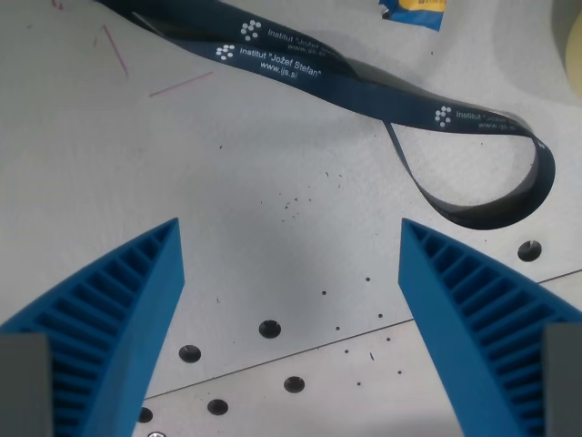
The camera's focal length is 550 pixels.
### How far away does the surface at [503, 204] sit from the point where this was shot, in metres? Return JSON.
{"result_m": 0.405}

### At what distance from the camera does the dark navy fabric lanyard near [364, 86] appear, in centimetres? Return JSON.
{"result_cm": 34.7}

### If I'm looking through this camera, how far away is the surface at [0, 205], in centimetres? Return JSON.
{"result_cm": 39.6}

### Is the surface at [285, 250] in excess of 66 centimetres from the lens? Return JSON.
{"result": false}

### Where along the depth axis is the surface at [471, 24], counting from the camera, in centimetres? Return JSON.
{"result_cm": 35.2}

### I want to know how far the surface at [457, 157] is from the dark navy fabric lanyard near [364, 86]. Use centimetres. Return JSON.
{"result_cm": 9.2}

